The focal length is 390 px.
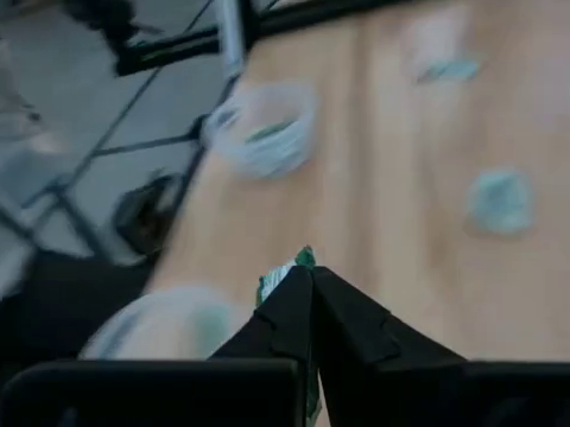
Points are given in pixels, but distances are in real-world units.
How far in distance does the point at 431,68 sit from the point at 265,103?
0.186 m

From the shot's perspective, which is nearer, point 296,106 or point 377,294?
point 377,294

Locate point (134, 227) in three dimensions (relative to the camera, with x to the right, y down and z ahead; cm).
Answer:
(-12.3, 1.1, 31.1)

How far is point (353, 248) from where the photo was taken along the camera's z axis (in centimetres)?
28.6

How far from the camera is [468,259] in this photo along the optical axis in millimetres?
253

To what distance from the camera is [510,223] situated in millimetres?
258

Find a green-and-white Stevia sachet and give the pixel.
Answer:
(273, 280)

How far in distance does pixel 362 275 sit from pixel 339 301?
0.192 meters

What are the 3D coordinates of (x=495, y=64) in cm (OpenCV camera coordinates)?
(20.9, -14.8, 38.9)

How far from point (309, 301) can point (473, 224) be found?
227 mm

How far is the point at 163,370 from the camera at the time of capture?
34 mm

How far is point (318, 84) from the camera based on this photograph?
46.7 centimetres

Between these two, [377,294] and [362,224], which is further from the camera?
[362,224]

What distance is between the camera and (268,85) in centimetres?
49.8

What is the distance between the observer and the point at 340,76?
465mm

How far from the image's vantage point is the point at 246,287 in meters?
0.290

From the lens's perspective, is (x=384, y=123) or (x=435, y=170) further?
(x=384, y=123)

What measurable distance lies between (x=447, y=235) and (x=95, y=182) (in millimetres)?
2048
